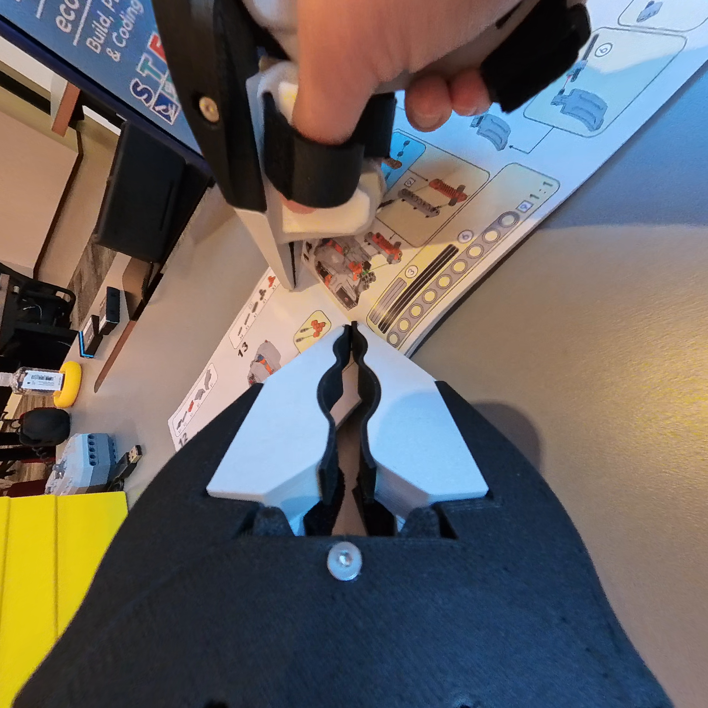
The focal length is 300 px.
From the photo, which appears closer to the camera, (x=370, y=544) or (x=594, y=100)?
(x=370, y=544)

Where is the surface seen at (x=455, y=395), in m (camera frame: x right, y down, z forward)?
(0.031, 0.013, 0.091)

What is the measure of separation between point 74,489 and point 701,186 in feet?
1.479

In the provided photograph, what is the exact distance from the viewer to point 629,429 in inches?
3.57

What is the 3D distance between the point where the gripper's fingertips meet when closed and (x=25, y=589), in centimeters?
27.9

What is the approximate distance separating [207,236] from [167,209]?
3.96 inches

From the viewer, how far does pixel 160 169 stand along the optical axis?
1.057 feet

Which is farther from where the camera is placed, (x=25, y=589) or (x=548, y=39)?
(x=25, y=589)

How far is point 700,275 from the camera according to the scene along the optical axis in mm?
87

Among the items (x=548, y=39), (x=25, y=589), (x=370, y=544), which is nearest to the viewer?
(x=370, y=544)

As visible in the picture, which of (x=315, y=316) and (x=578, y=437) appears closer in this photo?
(x=578, y=437)

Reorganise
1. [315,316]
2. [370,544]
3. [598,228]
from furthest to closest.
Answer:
[315,316] > [598,228] > [370,544]

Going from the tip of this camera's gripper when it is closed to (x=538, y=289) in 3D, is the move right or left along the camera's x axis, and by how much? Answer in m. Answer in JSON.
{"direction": "right", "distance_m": 0.070}

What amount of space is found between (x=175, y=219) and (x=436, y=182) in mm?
315

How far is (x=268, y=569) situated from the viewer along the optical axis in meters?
0.049

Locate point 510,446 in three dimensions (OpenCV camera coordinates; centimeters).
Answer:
(3.9, 2.3, 7.5)

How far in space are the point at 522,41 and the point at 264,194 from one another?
0.093m

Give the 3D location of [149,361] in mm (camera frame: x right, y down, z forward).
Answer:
(-213, 7, 309)

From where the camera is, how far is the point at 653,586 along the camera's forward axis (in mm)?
82

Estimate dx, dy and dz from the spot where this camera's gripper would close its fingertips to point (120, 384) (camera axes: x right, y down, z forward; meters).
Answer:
(-0.269, 0.049, 0.191)

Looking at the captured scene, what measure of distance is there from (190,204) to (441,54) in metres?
0.323

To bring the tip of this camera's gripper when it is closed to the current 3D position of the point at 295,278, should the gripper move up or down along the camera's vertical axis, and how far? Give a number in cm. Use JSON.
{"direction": "up", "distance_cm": 3.2}

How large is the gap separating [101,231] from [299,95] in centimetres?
31.4

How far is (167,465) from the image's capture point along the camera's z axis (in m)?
0.071

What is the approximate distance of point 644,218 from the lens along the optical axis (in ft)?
0.319

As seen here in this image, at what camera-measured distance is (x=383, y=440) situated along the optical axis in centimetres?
7.6

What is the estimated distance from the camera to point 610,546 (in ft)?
0.291
